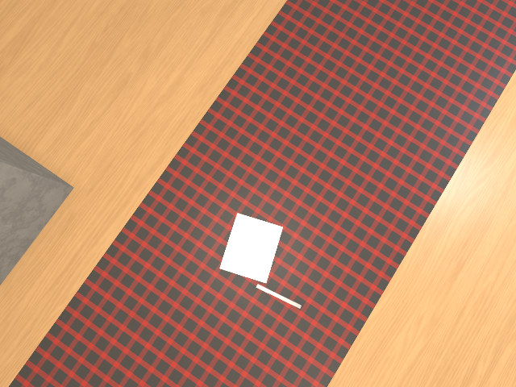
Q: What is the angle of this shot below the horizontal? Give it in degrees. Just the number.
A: 81
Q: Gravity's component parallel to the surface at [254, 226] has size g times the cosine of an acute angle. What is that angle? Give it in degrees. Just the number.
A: 90
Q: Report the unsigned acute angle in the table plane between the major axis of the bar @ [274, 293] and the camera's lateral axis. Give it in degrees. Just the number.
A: 26
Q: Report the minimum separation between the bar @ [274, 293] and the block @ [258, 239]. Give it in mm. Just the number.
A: 11
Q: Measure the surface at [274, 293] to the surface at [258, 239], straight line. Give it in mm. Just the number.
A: 144
